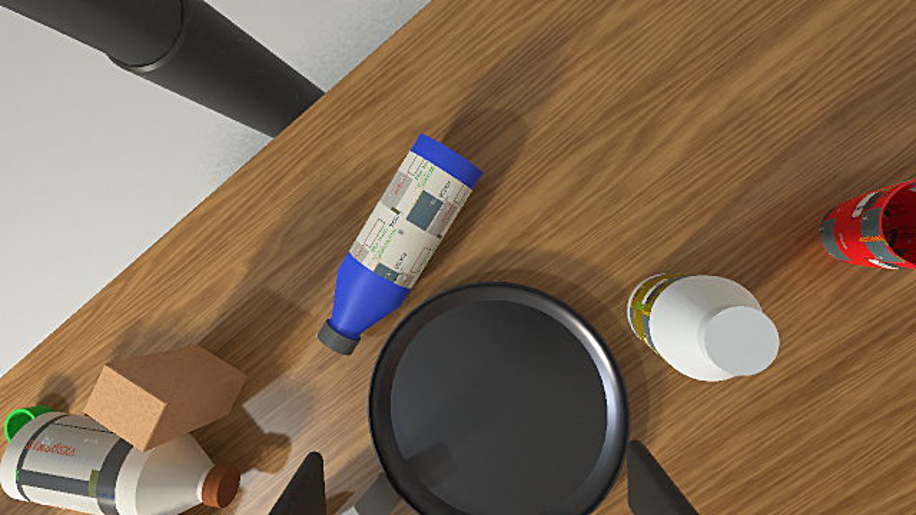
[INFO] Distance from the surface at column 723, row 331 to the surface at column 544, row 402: 193 mm
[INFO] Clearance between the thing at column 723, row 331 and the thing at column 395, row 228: 138 mm
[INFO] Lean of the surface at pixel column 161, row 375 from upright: 0 deg
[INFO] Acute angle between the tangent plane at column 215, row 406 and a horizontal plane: 90 deg
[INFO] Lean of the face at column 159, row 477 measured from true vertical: 51 deg
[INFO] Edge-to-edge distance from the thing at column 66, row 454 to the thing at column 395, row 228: 126 mm
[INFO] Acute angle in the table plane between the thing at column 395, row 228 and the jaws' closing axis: 55 deg
